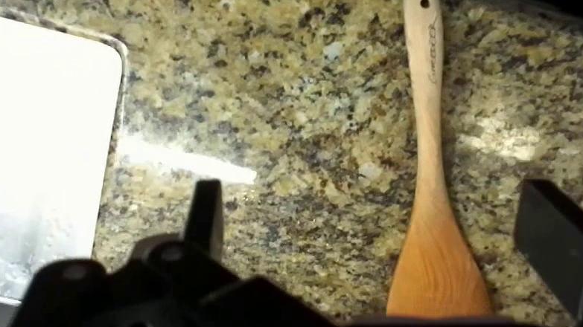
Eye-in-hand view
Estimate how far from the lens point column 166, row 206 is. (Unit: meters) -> Around 0.406 meters.
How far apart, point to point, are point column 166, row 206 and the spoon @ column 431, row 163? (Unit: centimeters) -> Roughly 19.4 centimeters.
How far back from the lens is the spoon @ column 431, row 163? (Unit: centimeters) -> About 37.2 centimeters.
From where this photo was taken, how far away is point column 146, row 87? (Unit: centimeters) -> Roughly 36.4 centimeters from the viewpoint.
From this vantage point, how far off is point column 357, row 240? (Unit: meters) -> 0.421 meters, roughly.
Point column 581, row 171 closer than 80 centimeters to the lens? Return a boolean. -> true
